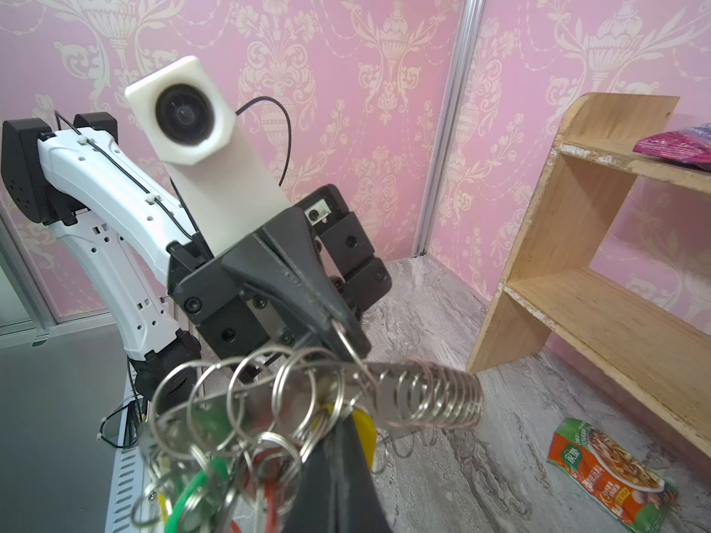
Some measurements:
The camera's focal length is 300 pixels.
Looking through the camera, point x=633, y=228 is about 566 mm away.
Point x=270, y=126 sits 660 mm from the camera.
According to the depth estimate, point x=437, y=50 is 761 mm from the camera.
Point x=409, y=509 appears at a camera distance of 433 mm.
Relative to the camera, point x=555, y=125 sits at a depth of 646 mm.
